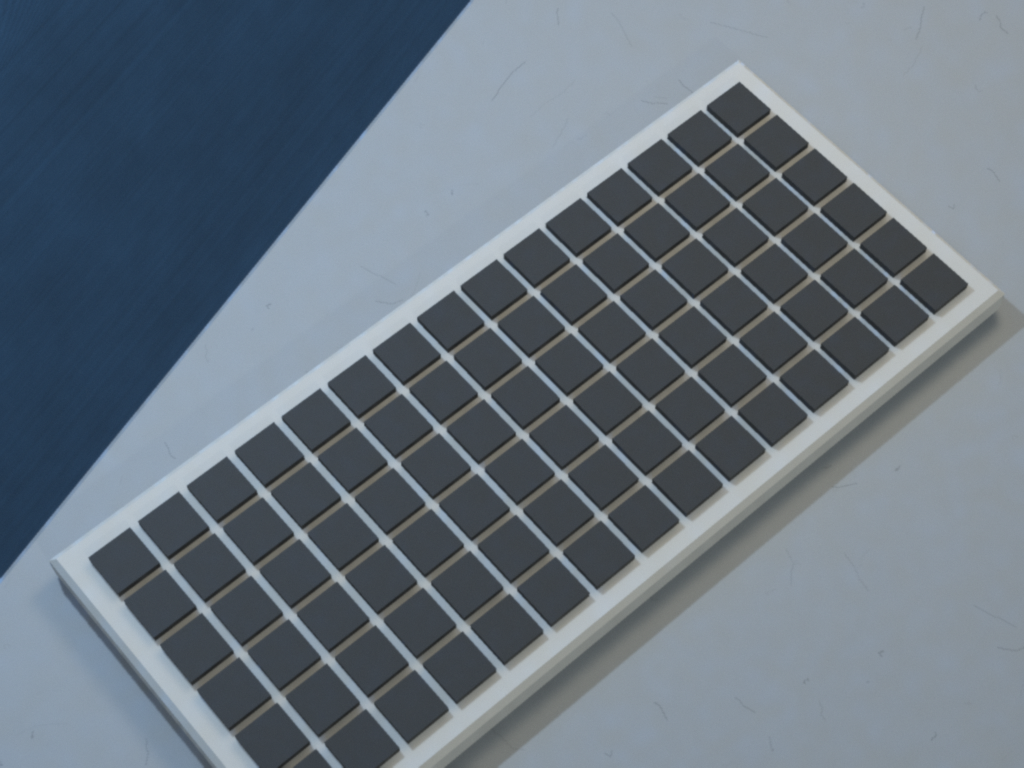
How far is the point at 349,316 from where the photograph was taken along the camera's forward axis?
2.210 ft

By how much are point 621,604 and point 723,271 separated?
0.12m

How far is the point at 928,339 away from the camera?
0.65 metres

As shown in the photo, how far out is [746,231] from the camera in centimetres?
67.0

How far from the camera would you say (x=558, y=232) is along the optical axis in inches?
26.36

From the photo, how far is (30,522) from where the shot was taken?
4.098 feet

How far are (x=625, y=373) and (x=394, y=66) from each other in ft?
2.63

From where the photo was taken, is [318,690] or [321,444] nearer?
[318,690]

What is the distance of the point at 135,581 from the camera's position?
610 mm

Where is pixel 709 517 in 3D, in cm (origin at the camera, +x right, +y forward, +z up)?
(6.3, 62.3, -4.2)

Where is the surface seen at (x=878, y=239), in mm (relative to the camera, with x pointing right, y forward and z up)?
(125, 669, 49)

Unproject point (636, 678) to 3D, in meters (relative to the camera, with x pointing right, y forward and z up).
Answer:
(0.039, 0.612, -0.092)

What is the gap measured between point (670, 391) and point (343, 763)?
0.533 feet

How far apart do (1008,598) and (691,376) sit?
0.405 ft

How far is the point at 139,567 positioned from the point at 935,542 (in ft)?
0.83

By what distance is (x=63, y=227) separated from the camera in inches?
43.38

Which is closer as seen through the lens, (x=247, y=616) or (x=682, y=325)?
(x=247, y=616)

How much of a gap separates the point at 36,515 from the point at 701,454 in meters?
0.72

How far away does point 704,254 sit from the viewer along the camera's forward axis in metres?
0.67

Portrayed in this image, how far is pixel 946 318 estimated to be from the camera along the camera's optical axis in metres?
0.66
